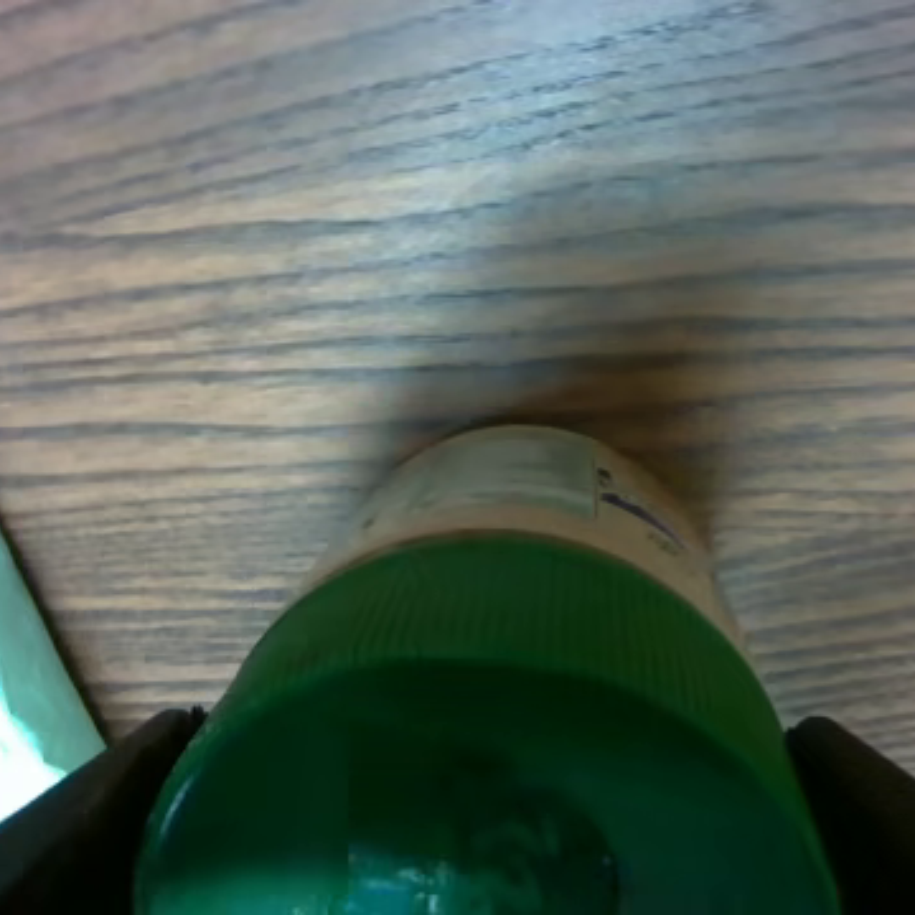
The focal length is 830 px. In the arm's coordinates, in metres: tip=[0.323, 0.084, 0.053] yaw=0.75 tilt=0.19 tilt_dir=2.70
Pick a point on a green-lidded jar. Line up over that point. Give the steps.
Green-lidded jar: pixel (486, 748)
Going straight down, the gripper lands at: (527, 560)
Gap right in the picture ~ 0.000 m
Gap up in the picture ~ 0.018 m (measured in the arm's xy plane; from this camera angle, the point appears below the landing spot)
Picture right, in the arm's axes = (cos(yaw), sin(yaw)) = (cos(0.75), sin(0.75)) = (0.732, 0.682)
Picture up, in the arm's axes = (-sin(yaw), cos(yaw)) = (-0.682, 0.732)
Move = gap right * picture right + gap up * picture up = 0.000 * (0.732, 0.682) + 0.018 * (-0.682, 0.732) = (-0.012, 0.013) m
Goal = tip + move = (0.323, 0.084) + (-0.012, 0.013) = (0.311, 0.097) m
Distance to move = sqrt((-0.012)**2 + 0.013**2) = 0.018 m
Lined up already (within 0.02 m)? 0.018 < 0.02, so yes
